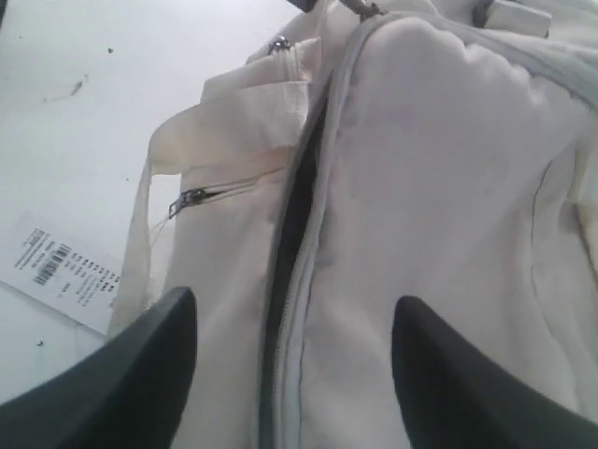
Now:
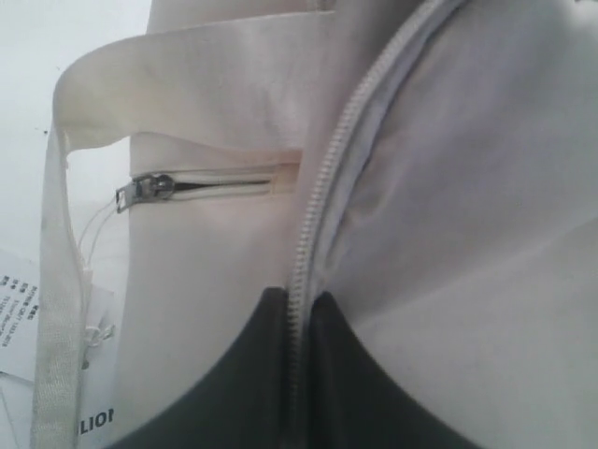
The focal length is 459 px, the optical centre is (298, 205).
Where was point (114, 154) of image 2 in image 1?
[168, 195]
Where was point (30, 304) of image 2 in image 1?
[103, 281]
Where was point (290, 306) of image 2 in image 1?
on the gripper
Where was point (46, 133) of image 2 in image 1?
[128, 181]
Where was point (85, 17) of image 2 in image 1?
[161, 116]
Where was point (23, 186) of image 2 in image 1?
[111, 211]
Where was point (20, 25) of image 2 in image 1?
[122, 119]
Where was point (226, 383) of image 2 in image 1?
on the gripper
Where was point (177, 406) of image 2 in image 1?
on the gripper
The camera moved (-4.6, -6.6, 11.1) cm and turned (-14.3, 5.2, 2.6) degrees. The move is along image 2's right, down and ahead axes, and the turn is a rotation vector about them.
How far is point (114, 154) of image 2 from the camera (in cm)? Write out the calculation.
Match in image 1: (168, 195)
Lens distortion: small
Without the rotation = (168, 195) rotated by (14.3, -5.2, -2.6) degrees = (113, 83)
Disparity in y = 83 − 154 = -71 px
Pixels from centre = 83 − 205 = -122 px
Depth = (focal length × move down − pixels from centre × move ahead) / disparity = (459 × (-6.6) − (-122) × 11.1) / (-71) = (-3029.4 − (-1354.2)) / (-71) = -1675.2 / (-71) = 23.6 cm
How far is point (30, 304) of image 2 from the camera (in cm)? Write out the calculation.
Match in image 1: (103, 281)
Lens distortion: small
Without the rotation = (103, 281) rotated by (14.3, -5.2, -2.6) degrees = (56, 176)
Disparity in y = 176 − 304 = -128 px
Pixels from centre = 176 − 205 = -29 px
Depth = (focal length × move down − pixels from centre × move ahead) / disparity = (459 × (-6.6) − (-29) × 11.1) / (-128) = (-3029.4 − (-321.9)) / (-128) = -2707.5 / (-128) = 21.2 cm
